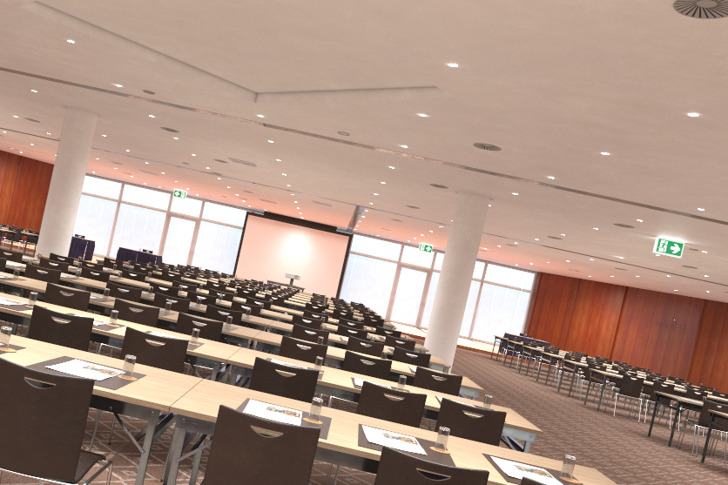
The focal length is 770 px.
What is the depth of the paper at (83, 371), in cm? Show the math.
Edges: (45, 365), (122, 371)
Actual size: about 38.7 cm
Apparent size = sqrt((122 - 45)^2 + (371 - 365)^2) = 77 px
Depth = focal length * actual size / apparent size = 770 * 38.7 / 77 = 387.0 cm
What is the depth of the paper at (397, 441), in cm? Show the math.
Edges: (363, 433), (422, 447)
Actual size: about 30.6 cm
Apparent size = sqrt((422 - 363)^2 + (447 - 433)^2) = 61 px
Depth = focal length * actual size / apparent size = 770 * 30.6 / 61 = 386.3 cm
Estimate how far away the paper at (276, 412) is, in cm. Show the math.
Edges: (245, 405), (302, 419)
Actual size: about 29.4 cm
Apparent size = sqrt((302 - 245)^2 + (419 - 405)^2) = 59 px
Depth = focal length * actual size / apparent size = 770 * 29.4 / 59 = 383.7 cm
